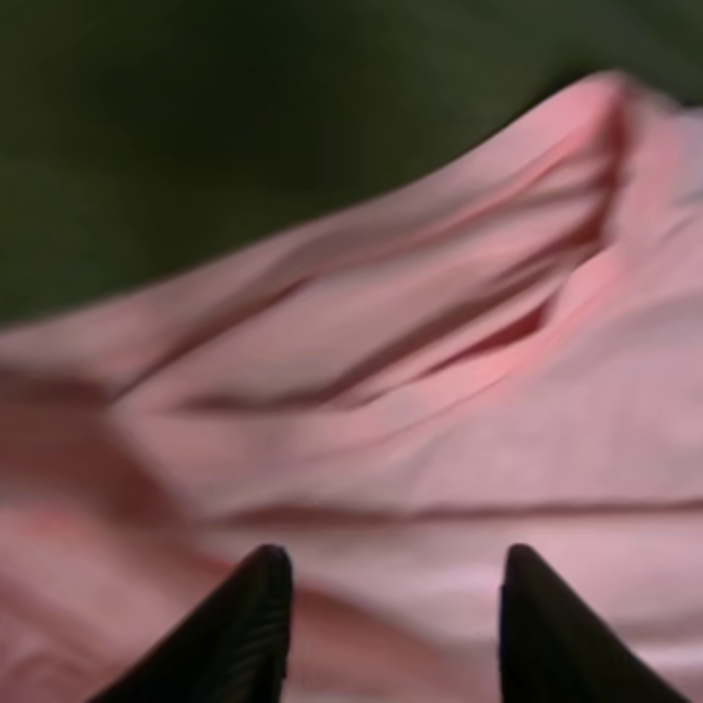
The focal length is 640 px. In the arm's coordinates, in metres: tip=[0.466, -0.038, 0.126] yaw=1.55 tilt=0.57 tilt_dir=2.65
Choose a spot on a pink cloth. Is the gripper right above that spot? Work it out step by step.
Pink cloth: pixel (625, 352)
Where the gripper would land: (277, 465)
Gap right in the picture ≈ 0.141 m
Gap up in the picture ≈ 0.043 m
Picture right, in the arm's axes = (cos(yaw), sin(yaw)) = (cos(1.55), sin(1.55)) = (0.021, 1.000)
Picture up, in the arm's axes = (-sin(yaw), cos(yaw)) = (-1.000, 0.021)
Move = gap right × picture right + gap up × picture up = 0.141 × (0.021, 1.000) + 0.043 × (-1.000, 0.021) = (-0.040, 0.142) m
New position = tip + move = (0.466, -0.038) + (-0.040, 0.142) = (0.426, 0.104) m
Length of the move = √((-0.040)² + 0.142²) = 0.148 m
Lined up (within 0.02 m)? 0.148 ≥ 0.02, so no
